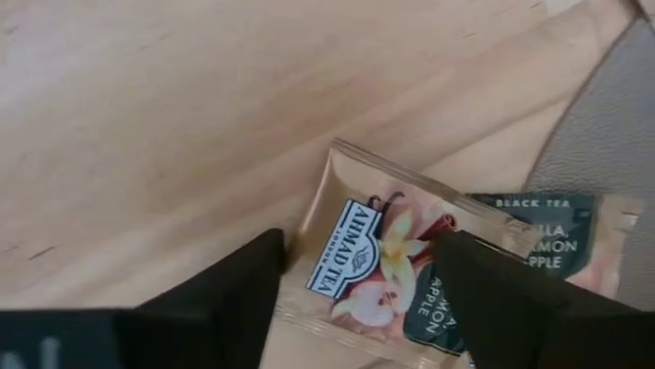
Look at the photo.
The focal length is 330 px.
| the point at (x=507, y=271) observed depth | 7 cm |
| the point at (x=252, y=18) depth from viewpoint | 9 cm |
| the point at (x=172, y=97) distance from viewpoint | 9 cm |
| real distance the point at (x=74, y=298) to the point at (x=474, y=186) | 13 cm |
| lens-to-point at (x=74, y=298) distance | 10 cm |
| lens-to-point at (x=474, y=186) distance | 11 cm |
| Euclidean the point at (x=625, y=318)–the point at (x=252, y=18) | 10 cm |
